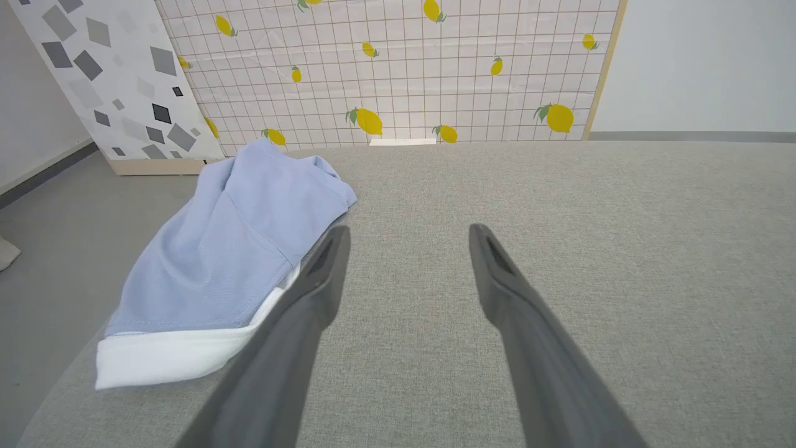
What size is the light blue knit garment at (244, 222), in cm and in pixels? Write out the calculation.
True size ≈ 21.8 cm
Opposite edges: (149, 331), (302, 158)
Apparent size = √((302 - 149)² + (331 - 158)²) = 231 px
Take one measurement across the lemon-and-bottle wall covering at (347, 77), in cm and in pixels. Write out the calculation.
True size ≈ 123.5 cm
Opposite edges: (188, 77), (599, 77)
Apparent size = 599 - 188 = 411 px
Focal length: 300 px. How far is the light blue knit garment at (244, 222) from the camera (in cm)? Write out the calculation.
Depth = focal length × true size / apparent size = 300 × 21.8 / 231 = 28.3 cm
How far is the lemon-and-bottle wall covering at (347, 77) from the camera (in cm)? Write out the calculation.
Depth = focal length × true size / apparent size = 300 × 123.5 / 411 = 90.1 cm
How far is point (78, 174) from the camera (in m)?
1.369
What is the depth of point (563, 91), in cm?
86.1
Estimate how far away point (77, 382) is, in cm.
23.2
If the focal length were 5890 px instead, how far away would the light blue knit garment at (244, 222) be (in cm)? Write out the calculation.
Depth = focal length × true size / apparent size = 5890 × 21.8 / 231 = 555.9 cm
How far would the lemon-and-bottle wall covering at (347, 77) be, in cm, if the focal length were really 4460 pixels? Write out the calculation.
Depth = focal length × true size / apparent size = 4460 × 123.5 / 411 = 1340.2 cm
